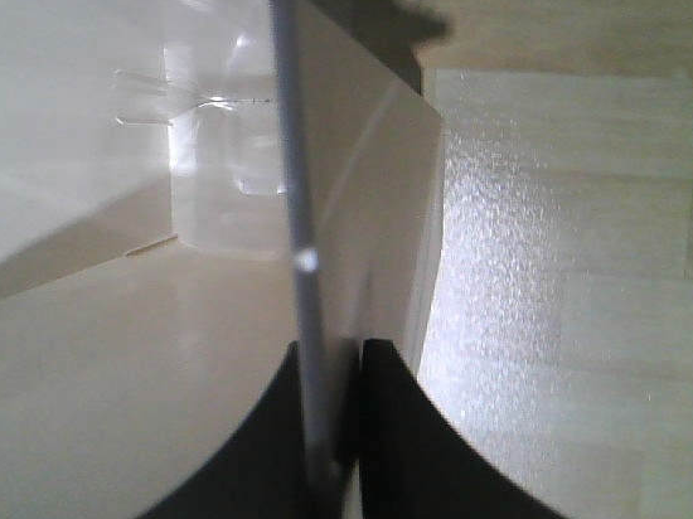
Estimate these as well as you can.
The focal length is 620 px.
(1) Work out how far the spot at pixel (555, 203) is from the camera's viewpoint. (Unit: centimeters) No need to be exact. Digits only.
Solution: 77
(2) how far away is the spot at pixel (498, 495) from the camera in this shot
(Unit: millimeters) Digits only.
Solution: 69
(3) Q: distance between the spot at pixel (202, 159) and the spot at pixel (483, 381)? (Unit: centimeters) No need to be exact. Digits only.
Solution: 46
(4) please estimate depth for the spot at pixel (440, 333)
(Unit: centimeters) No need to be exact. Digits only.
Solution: 80
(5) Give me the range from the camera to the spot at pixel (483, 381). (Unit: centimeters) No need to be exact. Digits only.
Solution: 80
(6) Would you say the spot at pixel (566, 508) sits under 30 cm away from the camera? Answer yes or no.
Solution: no
